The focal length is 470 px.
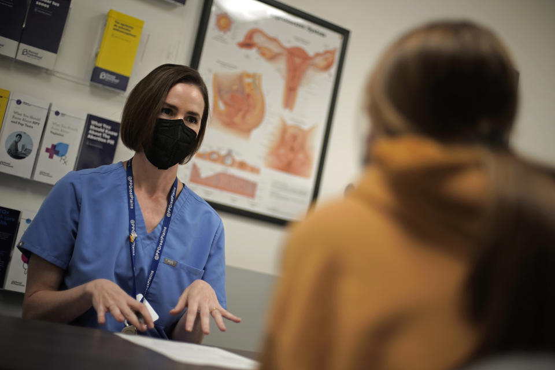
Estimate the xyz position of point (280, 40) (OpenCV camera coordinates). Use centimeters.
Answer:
(1, -68, 219)

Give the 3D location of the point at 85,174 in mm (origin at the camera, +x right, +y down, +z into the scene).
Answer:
(-579, -31, 1410)

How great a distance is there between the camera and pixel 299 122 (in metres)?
2.23

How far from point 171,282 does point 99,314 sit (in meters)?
0.38

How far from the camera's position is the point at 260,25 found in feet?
7.02

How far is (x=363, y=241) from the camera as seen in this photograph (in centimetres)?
47

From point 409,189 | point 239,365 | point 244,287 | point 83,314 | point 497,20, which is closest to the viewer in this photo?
point 409,189

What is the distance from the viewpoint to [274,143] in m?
2.19

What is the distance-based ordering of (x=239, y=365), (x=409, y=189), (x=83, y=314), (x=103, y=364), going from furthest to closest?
(x=83, y=314) → (x=239, y=365) → (x=103, y=364) → (x=409, y=189)

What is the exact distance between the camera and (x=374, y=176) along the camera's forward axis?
50 cm

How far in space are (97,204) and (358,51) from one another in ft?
5.12

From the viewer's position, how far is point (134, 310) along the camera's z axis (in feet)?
3.72

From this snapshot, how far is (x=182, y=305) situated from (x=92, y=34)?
1.20 metres

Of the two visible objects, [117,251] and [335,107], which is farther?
[335,107]

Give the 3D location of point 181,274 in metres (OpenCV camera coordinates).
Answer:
(-0.30, 0.28, 1.44)

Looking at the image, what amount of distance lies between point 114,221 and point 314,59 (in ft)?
4.31

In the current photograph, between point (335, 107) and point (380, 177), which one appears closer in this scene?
point (380, 177)

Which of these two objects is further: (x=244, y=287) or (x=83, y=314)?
(x=244, y=287)

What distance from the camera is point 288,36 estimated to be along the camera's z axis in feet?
7.22

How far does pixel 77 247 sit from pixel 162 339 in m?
0.38

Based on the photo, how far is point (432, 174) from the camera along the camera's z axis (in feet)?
1.49

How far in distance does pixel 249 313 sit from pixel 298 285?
171cm

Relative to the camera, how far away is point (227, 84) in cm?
208
